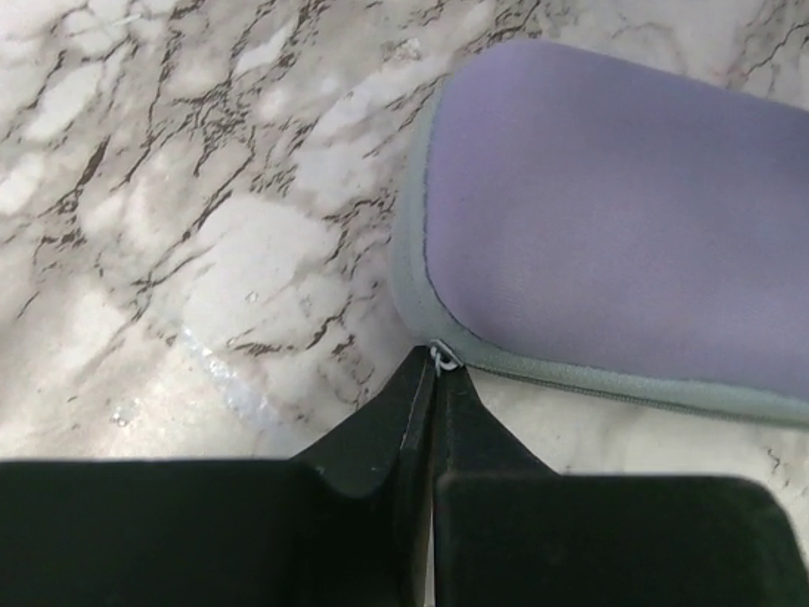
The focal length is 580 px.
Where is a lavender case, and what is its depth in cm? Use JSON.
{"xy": [620, 231], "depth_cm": 11.9}
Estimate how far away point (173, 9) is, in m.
0.147
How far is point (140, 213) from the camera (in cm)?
14.0
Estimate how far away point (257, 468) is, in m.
0.034
